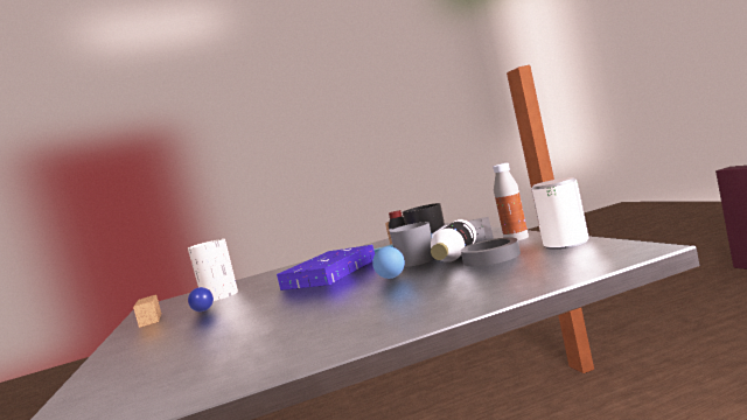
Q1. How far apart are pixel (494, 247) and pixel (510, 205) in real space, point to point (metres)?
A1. 0.108m.

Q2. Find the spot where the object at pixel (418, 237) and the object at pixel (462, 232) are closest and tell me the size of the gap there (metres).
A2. 0.015m.

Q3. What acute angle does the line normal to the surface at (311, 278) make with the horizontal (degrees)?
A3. 0°.

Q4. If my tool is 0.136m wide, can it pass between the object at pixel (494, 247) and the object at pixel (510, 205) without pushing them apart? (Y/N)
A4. N.

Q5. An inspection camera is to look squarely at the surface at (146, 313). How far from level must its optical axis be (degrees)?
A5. 0°.

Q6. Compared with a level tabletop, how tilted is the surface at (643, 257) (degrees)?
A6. 2°.

